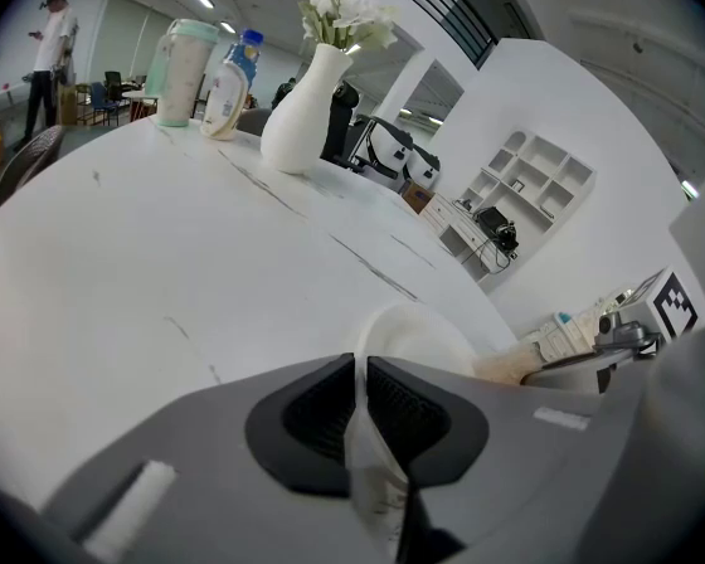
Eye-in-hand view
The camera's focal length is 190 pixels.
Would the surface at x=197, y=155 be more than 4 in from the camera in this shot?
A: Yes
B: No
A
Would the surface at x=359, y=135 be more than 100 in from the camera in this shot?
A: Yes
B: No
B
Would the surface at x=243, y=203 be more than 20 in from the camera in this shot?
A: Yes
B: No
B
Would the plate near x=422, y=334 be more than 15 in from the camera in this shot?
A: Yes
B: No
B
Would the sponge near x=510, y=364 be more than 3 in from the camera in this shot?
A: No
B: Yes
B
